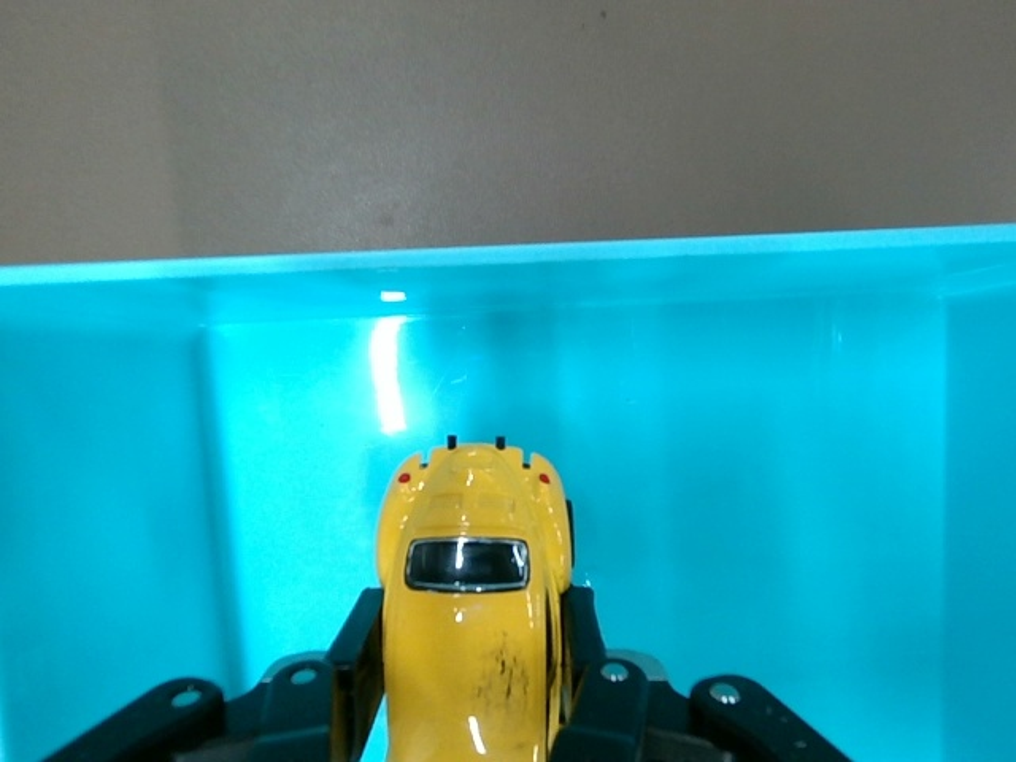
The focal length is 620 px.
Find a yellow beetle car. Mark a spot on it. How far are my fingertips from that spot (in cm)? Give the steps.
Where the fingertips would meet: at (474, 620), depth ≈ 16.4 cm
Yellow beetle car: at (473, 532), depth ≈ 13.3 cm
Ahead = object depth − fingertip depth = 13.3 − 16.4 = -3.1 cm
Right of the fingertips ≈ 0.2 cm
Down from the fingertips ≈ -3.1 cm
Distance = √(ahead² + right² + down²) = √((-3.1)² + 0.2² + (-3.1)²) = 4.4 cm
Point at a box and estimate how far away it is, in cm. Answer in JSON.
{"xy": [770, 416], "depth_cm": 24.7}
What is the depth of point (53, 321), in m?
0.164
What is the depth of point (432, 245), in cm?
23.5
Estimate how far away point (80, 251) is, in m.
0.232
